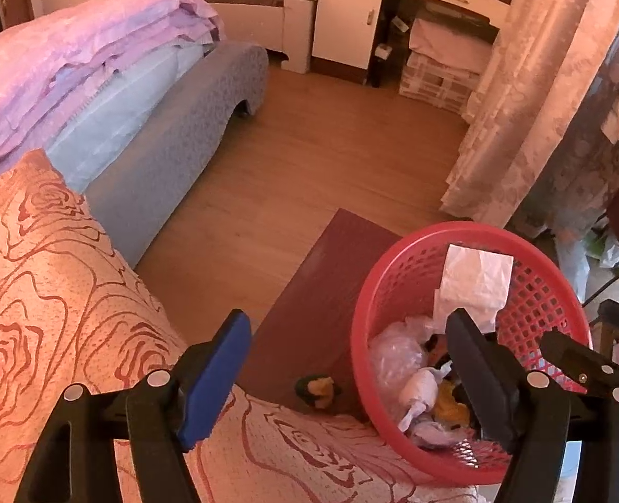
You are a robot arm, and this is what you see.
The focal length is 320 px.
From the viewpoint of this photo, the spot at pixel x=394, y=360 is 10.2 in away.
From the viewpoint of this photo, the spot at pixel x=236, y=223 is 35.8 in away.
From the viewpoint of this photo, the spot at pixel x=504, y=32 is 29.9 in away.
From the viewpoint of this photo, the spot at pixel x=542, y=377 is 2.5 in away.
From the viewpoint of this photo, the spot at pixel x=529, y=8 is 18.8 in away.
